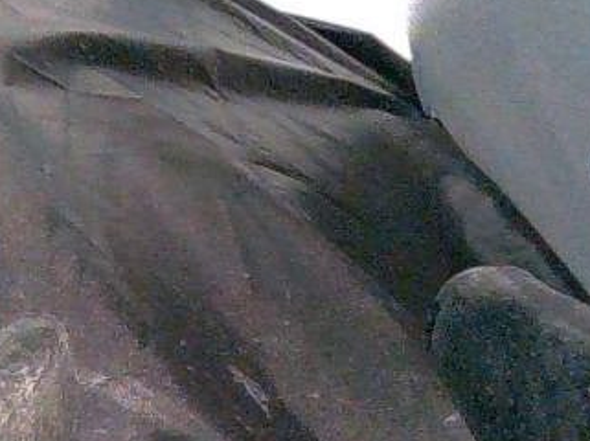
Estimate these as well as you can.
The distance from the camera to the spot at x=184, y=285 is 18.7 cm.
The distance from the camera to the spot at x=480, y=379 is 9.5 cm.
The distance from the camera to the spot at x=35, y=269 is 16.2 cm.
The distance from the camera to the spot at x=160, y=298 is 17.8 cm.
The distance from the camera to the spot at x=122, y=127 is 24.4 cm.
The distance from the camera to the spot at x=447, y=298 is 10.5 cm.
